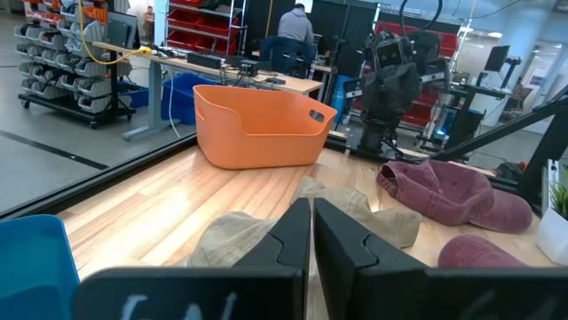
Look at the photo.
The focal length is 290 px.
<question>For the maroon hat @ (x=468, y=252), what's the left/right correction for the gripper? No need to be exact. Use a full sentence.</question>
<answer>The sideways correction needed to align the end effector with the maroon hat @ (x=468, y=252) is 22 centimetres right.</answer>
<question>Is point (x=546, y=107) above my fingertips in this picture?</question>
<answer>Yes.</answer>
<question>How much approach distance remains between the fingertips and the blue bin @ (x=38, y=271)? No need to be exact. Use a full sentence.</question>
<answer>Measured along the approach axis, the fingertips are short of the blue bin @ (x=38, y=271) by 10 centimetres.</answer>
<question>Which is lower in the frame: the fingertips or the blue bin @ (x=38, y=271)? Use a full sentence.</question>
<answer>In the frame, the blue bin @ (x=38, y=271) appears lower than the fingertips.</answer>
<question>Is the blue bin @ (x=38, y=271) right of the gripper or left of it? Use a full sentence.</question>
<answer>To line up with the blue bin @ (x=38, y=271), the gripper must shift left.</answer>
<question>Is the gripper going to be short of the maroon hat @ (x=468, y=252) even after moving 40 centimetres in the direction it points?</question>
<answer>no</answer>
